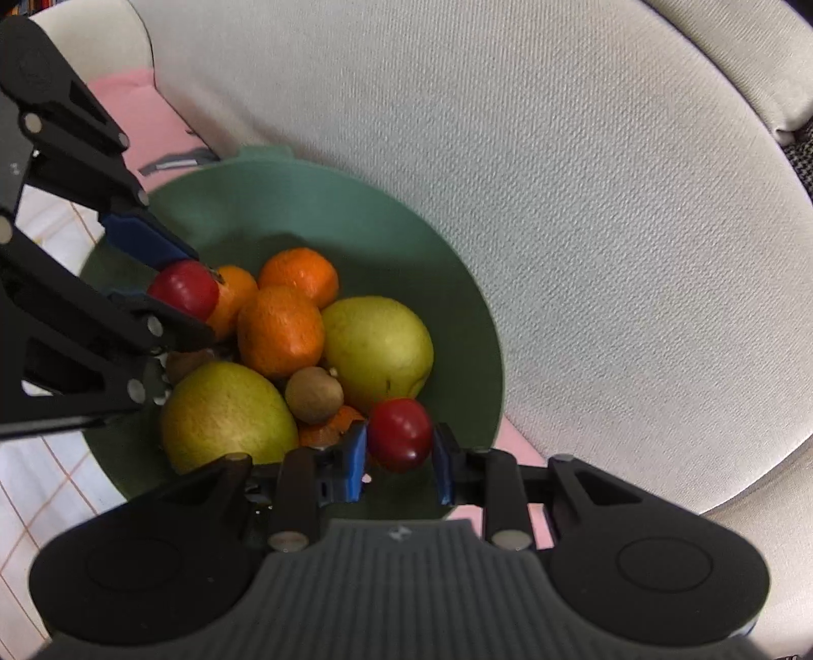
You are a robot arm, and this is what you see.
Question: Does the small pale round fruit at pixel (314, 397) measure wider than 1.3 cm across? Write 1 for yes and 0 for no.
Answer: 1

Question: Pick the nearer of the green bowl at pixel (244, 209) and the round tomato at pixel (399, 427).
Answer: round tomato

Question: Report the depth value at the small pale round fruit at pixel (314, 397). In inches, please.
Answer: 6.2

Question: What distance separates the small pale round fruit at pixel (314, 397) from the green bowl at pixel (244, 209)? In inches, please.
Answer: 4.6

